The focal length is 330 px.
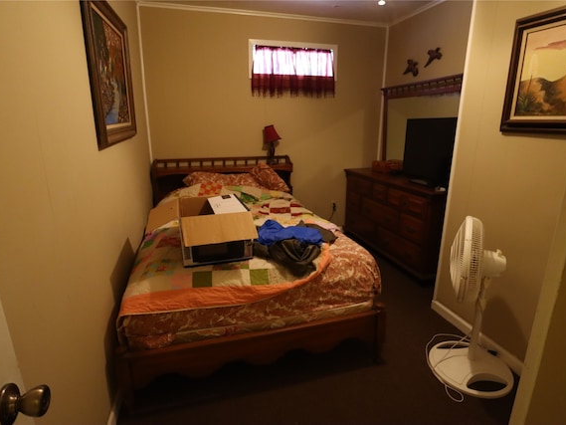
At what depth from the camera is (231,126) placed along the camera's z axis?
3869 mm

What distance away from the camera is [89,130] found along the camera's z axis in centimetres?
155

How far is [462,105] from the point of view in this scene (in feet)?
7.71

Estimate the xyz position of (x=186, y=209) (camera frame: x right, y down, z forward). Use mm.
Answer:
(-656, -21, 2261)

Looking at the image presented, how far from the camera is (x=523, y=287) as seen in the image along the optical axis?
2.02m

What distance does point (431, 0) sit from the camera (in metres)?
3.29

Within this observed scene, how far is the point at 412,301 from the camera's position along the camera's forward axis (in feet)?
9.51

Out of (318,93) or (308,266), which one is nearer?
(308,266)

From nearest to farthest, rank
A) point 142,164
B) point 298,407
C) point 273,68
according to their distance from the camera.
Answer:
1. point 298,407
2. point 142,164
3. point 273,68

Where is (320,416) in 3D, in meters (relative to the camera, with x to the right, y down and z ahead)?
(0.20, 1.08, 1.78)

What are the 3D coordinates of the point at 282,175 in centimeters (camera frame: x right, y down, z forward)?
(-1, -44, 401)

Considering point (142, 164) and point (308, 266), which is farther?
point (142, 164)

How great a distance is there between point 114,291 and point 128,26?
2357 mm

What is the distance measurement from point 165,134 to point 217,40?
1.17 m

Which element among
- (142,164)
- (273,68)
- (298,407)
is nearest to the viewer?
(298,407)

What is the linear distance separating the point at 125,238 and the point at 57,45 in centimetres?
122

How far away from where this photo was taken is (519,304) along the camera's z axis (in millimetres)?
2057

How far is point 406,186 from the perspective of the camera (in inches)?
123

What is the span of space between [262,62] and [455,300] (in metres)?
3.07

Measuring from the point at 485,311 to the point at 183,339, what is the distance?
6.50 feet

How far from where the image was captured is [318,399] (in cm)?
188

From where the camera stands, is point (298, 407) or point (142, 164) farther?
point (142, 164)

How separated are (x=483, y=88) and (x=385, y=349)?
6.03 ft
